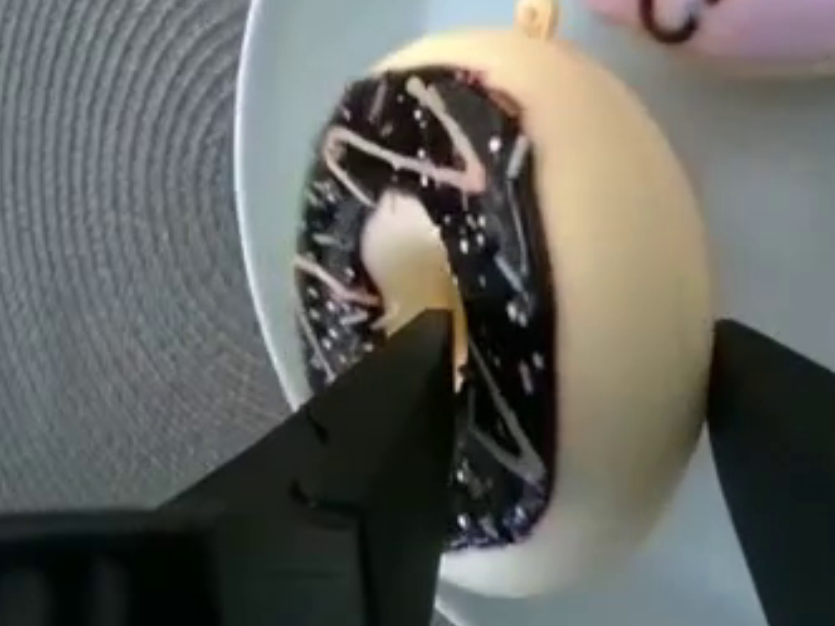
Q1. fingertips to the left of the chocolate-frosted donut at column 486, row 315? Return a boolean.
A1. false

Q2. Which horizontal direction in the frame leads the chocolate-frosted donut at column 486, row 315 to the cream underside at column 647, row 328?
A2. right

